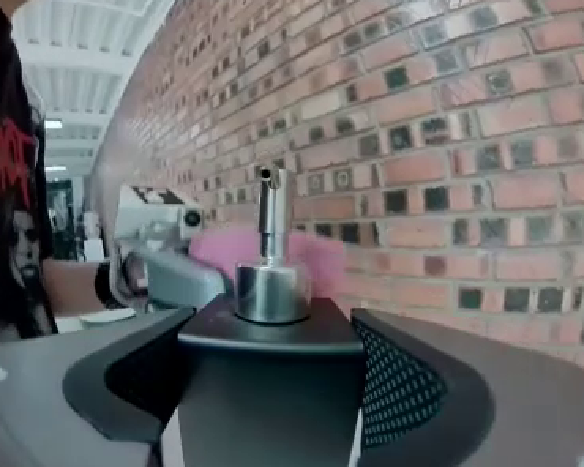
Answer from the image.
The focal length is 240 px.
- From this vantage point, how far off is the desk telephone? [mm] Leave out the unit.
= not in view
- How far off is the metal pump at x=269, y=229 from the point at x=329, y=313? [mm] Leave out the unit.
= 49
